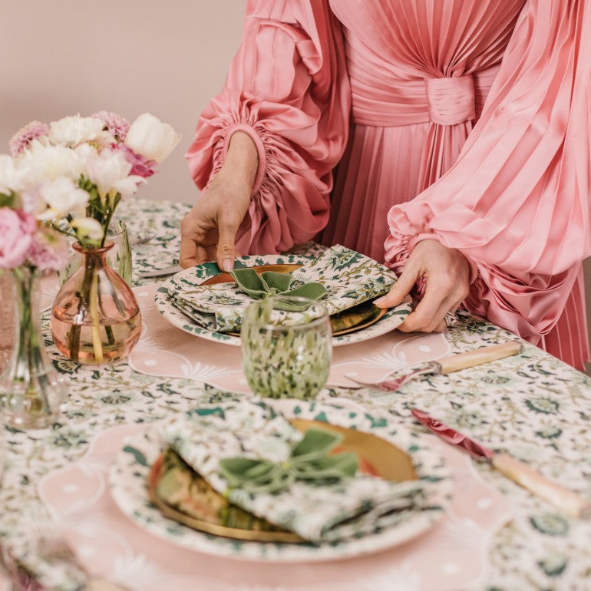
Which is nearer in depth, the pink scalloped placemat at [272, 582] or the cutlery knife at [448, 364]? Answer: The closer one is the pink scalloped placemat.
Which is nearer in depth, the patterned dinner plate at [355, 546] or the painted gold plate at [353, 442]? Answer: The closer one is the patterned dinner plate.
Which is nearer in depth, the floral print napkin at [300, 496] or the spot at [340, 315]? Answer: The closer one is the floral print napkin at [300, 496].
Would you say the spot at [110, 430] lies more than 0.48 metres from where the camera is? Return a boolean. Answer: True
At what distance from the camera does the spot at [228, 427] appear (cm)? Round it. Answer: 107 centimetres.
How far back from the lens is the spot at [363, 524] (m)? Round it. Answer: Close to 0.95 metres.
